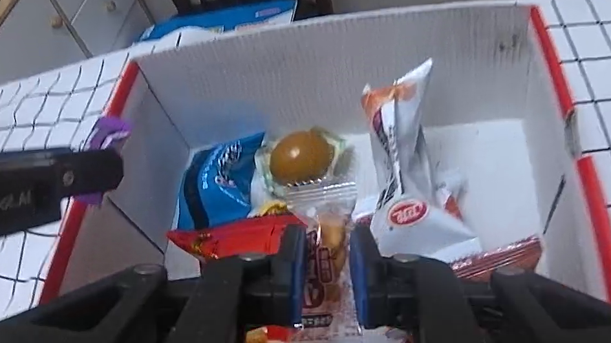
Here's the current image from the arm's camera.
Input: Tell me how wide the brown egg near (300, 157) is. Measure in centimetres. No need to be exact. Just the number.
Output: 5
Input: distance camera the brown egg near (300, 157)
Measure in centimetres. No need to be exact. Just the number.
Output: 33
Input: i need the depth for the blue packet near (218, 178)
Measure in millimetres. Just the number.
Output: 320
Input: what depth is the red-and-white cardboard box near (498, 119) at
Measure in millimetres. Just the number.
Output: 343
